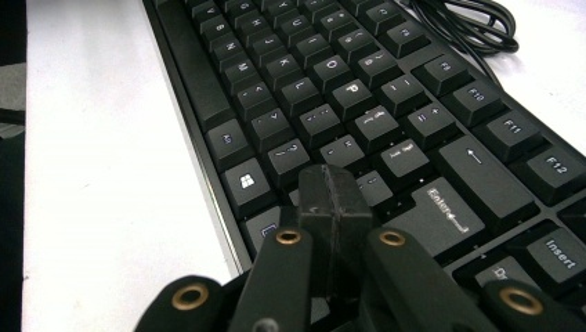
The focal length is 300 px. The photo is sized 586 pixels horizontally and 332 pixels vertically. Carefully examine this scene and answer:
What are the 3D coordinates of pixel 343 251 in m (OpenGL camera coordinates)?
(0.012, -0.020, -0.071)

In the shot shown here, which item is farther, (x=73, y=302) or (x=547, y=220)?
(x=73, y=302)

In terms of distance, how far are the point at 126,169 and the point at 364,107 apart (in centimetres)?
12.2

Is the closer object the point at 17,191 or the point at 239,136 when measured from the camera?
the point at 239,136

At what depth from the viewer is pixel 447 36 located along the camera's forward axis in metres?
0.166

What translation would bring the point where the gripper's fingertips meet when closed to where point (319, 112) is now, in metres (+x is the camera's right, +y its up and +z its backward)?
(0.003, 0.030, -0.017)

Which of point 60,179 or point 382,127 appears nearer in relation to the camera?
point 382,127

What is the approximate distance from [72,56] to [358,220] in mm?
236

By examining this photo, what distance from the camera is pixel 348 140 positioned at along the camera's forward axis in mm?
122

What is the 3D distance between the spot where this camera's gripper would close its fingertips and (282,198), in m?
0.015

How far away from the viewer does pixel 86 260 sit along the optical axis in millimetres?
132

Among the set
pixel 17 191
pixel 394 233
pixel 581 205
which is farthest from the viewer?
pixel 17 191

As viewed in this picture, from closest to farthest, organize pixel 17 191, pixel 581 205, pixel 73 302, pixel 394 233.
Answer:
pixel 394 233
pixel 581 205
pixel 73 302
pixel 17 191

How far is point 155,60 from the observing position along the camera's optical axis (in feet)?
0.634

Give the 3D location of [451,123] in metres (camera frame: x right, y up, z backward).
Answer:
(0.062, 0.016, -0.117)

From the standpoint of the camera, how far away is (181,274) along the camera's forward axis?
12.2cm

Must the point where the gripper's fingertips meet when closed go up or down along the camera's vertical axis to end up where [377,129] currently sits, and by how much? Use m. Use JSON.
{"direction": "up", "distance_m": 0.021}

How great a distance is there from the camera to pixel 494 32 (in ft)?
0.511

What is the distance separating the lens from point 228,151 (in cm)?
12.8

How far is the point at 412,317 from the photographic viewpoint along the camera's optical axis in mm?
47

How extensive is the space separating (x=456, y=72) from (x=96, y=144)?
18.5 cm

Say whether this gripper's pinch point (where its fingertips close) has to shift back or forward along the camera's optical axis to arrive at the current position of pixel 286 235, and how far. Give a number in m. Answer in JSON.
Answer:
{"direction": "back", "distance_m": 0.043}

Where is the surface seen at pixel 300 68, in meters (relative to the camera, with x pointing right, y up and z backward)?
(0.004, 0.047, -0.146)

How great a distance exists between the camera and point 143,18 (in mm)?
218

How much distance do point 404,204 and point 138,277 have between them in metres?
0.110

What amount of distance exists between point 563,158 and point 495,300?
82mm

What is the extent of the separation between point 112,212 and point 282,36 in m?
0.124
